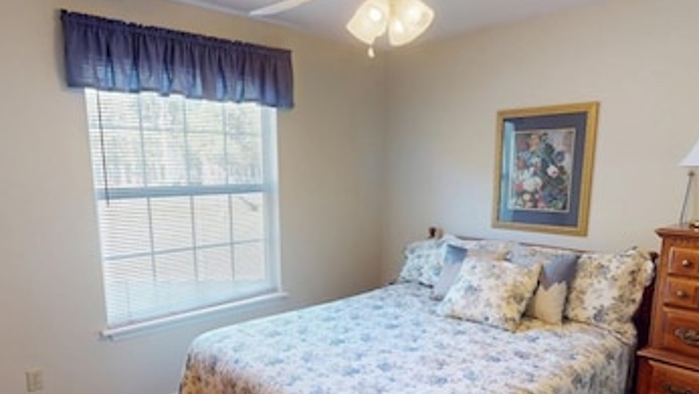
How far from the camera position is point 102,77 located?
2.48 metres

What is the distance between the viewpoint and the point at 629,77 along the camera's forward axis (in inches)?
107

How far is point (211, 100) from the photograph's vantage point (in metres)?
2.87

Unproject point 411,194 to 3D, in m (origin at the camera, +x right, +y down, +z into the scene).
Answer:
(0.46, 0.01, 3.77)

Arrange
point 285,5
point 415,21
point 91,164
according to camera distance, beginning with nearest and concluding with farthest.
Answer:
point 415,21 → point 285,5 → point 91,164

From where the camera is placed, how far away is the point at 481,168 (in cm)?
334

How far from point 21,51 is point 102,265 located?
3.44 feet

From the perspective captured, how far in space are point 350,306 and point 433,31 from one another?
1850 millimetres

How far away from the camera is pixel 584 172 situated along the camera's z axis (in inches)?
113

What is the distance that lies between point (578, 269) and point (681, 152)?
2.49 ft

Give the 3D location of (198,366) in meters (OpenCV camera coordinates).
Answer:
(-0.66, 0.75, 2.12)

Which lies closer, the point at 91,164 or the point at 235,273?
the point at 91,164

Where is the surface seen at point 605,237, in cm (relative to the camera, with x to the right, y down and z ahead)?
(144, 24, 280)

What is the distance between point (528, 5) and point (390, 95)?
4.16 ft

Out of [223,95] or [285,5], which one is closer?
[285,5]

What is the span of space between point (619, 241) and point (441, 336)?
1243 mm

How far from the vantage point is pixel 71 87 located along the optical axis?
95.3 inches

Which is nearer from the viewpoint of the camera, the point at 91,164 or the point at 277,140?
the point at 91,164

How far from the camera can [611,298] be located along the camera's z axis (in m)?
2.37

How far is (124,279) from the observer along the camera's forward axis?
2680 millimetres

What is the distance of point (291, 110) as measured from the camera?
10.8ft

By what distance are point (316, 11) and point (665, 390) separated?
2.59 meters

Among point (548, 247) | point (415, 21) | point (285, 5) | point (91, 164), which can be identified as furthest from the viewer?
point (548, 247)
